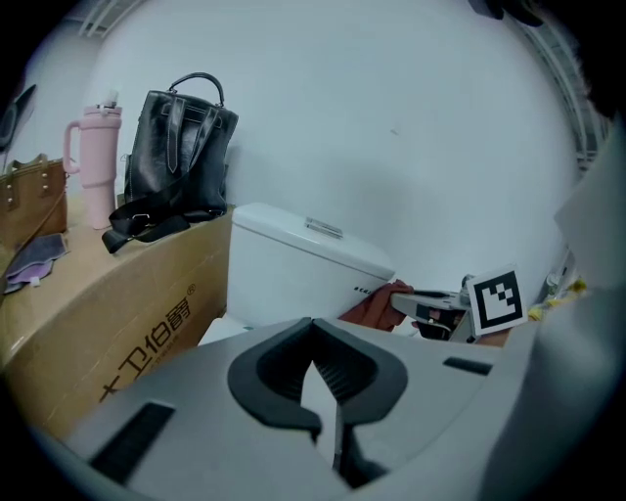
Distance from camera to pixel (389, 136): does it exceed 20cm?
Yep
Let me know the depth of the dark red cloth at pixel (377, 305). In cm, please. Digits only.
23.2
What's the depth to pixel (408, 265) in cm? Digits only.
49.8
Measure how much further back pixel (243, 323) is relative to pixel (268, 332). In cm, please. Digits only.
30.7
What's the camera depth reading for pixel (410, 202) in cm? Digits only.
41.5
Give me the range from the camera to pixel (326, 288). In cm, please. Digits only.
30.5
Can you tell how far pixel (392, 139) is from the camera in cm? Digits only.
35.0
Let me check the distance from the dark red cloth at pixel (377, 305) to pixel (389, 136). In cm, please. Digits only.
46.4
